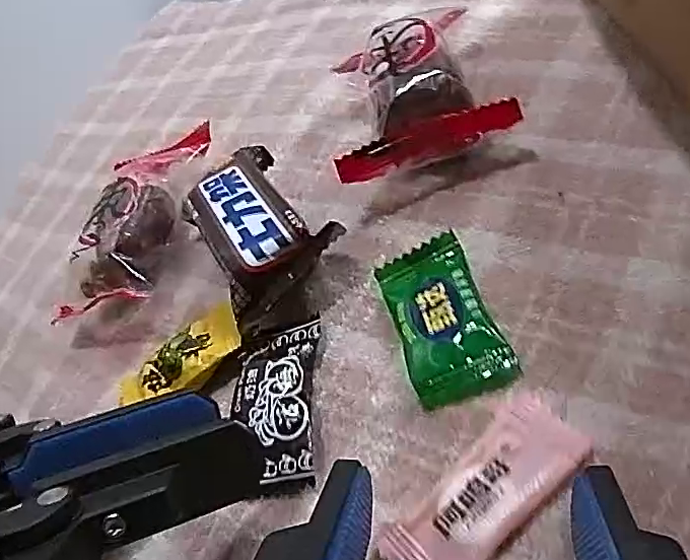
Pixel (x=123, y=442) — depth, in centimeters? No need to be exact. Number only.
14
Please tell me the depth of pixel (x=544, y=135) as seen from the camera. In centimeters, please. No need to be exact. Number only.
18
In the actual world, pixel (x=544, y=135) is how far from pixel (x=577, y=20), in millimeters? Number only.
63
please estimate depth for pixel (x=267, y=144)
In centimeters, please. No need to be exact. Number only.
24
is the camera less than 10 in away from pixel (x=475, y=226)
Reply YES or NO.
YES
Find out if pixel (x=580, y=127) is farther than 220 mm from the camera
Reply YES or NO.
NO
